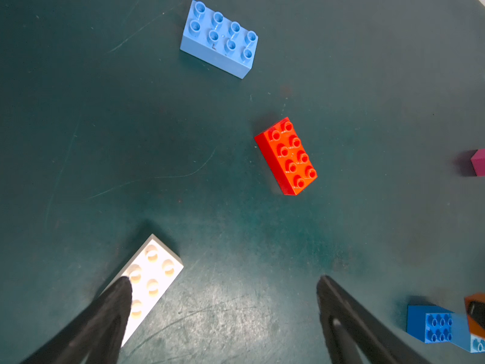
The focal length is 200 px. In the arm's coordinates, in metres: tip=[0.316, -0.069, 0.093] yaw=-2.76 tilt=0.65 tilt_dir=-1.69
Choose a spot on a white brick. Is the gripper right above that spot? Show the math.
White brick: at (156, 270)
Going straight down, the gripper lands at: (191, 250)
Error right in the picture ≈ -0.028 m
Error up in the picture ≈ -0.006 m
Picture right, in the arm's axes = (cos(yaw), sin(yaw)) = (cos(-2.76), sin(-2.76)) = (-0.928, -0.372)
Picture up, in the arm's axes = (-sin(yaw), cos(yaw)) = (0.372, -0.928)
Move = error right × picture right + error up × picture up = -0.028 × (-0.928, -0.372) + (-0.006) × (0.372, -0.928) = (0.024, 0.016) m
Target = tip + move = (0.316, -0.069) + (0.024, 0.016) = (0.340, -0.053) m
Distance to move = √(0.024² + 0.016²) = 0.029 m
Lined up (within 0.02 m)? 0.029 ≥ 0.02, so no
